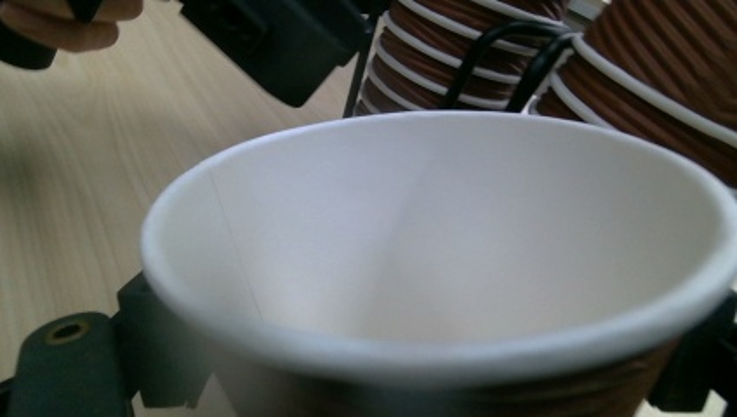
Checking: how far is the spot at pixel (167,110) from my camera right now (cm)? 25.2 centimeters
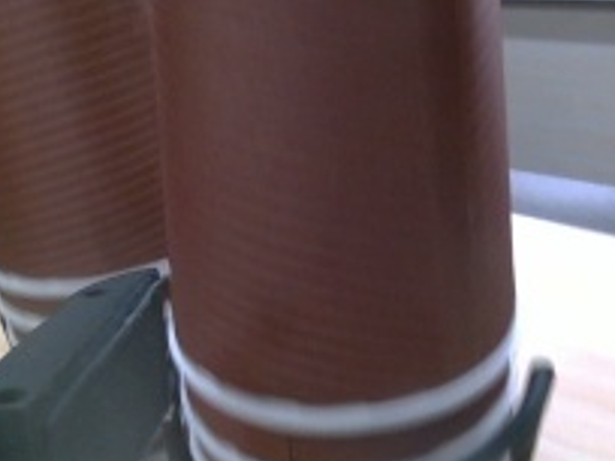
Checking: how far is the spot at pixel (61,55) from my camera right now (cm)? 18.5 centimeters
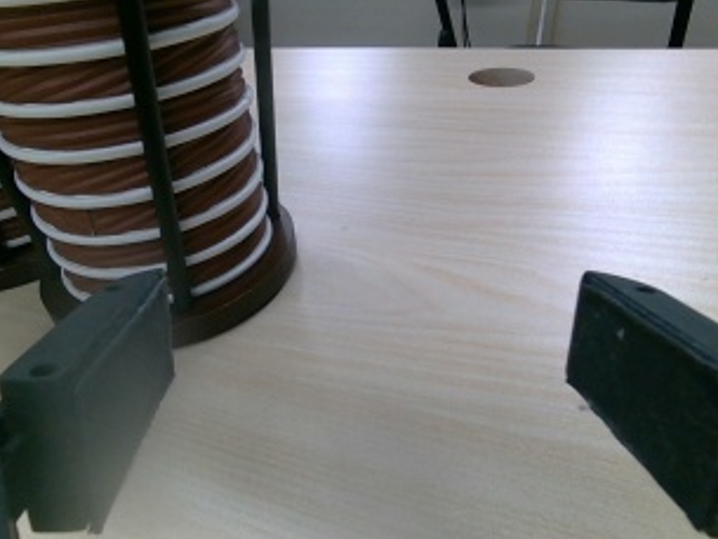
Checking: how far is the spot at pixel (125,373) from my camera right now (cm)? 7.7 centimeters
